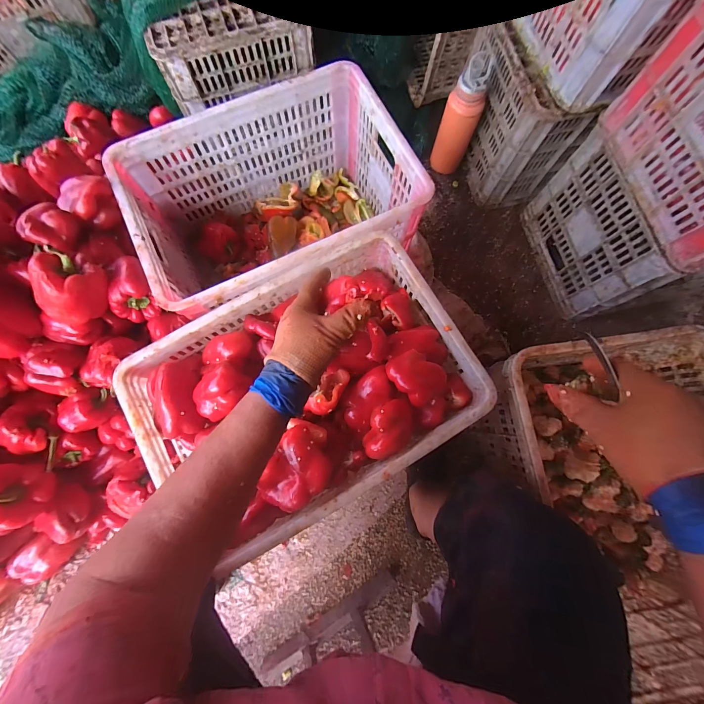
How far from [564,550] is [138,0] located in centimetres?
116.3

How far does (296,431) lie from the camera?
0.47m

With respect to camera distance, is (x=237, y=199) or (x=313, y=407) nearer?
(x=313, y=407)

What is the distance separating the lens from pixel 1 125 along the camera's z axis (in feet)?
2.61

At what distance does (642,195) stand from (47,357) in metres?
1.06

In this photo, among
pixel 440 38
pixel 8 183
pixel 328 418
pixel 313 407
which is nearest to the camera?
pixel 313 407

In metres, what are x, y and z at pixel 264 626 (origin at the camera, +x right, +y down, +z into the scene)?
(-0.184, 0.578, 0.674)

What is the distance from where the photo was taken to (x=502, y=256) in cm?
86.5

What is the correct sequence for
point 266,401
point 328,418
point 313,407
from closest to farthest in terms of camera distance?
1. point 266,401
2. point 313,407
3. point 328,418

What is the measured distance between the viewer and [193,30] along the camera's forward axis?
2.156 feet

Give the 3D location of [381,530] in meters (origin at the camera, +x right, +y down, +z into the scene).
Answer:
(0.067, 0.401, 0.716)

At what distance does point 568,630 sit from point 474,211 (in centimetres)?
88.2

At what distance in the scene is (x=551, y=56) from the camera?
2.011 ft

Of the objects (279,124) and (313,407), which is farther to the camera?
(279,124)

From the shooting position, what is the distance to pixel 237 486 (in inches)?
10.97

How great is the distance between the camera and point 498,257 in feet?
2.83

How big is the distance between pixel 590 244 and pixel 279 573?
3.229ft

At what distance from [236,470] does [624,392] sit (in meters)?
0.35

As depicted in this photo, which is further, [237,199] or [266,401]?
[237,199]

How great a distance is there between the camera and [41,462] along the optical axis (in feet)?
1.91

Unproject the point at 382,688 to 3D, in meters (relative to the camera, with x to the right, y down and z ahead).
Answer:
(0.021, 0.228, 0.216)

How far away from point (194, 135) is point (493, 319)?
0.77m

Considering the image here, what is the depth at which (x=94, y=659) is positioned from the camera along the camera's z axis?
183mm
